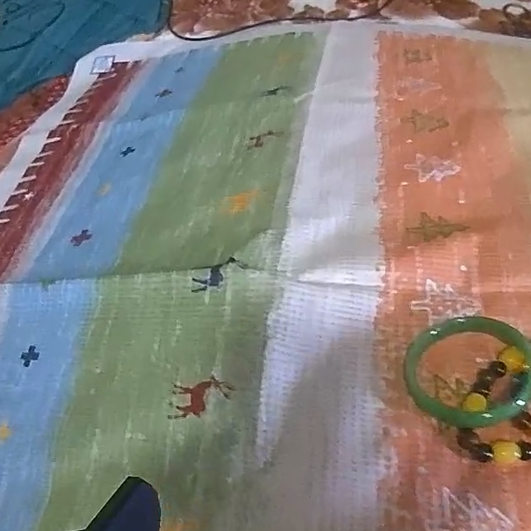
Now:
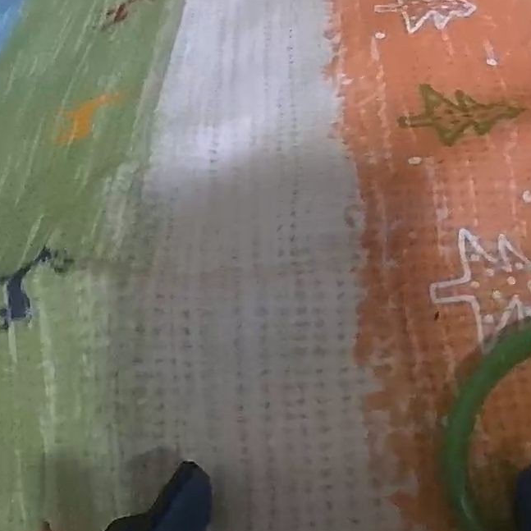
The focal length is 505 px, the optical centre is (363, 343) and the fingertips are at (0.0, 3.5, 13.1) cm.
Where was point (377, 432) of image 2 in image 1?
[378, 353]
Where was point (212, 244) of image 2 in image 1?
[314, 271]
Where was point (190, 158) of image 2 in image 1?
[305, 233]
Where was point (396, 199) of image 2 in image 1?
[399, 263]
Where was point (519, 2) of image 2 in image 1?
[487, 164]
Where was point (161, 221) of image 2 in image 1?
[290, 258]
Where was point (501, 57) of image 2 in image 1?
[467, 198]
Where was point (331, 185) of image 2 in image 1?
[370, 254]
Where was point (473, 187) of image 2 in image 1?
[435, 261]
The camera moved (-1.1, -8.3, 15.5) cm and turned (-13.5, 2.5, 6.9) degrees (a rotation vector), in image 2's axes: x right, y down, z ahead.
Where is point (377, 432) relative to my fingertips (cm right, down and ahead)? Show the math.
Match in image 1: (378, 353)
Lens distortion: small
Without the rotation = (378, 353) rotated by (13.5, -2.5, -6.9) degrees = (350, 232)
Disparity in y = 232 - 432 = -200 px
Pixels from centre = 232 - 343 = -111 px
Depth = (focal length × move down - pixels from centre × move ahead) / disparity = (505 × (-8.3) - (-111) × 15.5) / (-200) = (-4191.5 - (-1720.5)) / (-200) = -2471 / (-200) = 12.4 cm
Right of the camera = (x - centre x) × depth / focal length = (377 - 363) × 12.4 / 505 = 0.3 cm
Down from the camera = (y - centre y) × depth / focal length = (432 - 343) × 12.4 / 505 = 2.2 cm
From the fingertips = (right, down, depth) - fingertips = (0.3, 2.2, 12.4) - (0.0, 3.5, 13.1) = (0.3, -1.3, -0.7) cm
Is that point where the fingertips would close? maybe
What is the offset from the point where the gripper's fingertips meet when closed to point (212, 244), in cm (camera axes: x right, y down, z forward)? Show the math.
Match in image 1: (314, 271)
Lens distortion: small
Without the rotation = (314, 271) rotated by (13.5, -2.5, -6.9) degrees = (271, 151)
Disparity in y = 151 - 244 = -93 px
Pixels from centre = 151 - 343 = -192 px
Depth = (focal length × move down - pixels from centre × move ahead) / disparity = (505 × (-8.3) - (-192) × 15.5) / (-93) = (-4191.5 - (-2976)) / (-93) = -1215.5 / (-93) = 13.1 cm
Right of the camera ≈ -4.1 cm
Down from the camera ≈ -2.7 cm
From the fingertips = (right, down, depth) - fingertips = (-4.1, -2.7, 13.1) - (0.0, 3.5, 13.1) = (-4.1, -6.2, 0.0) cm
Is that point where the fingertips would close? no
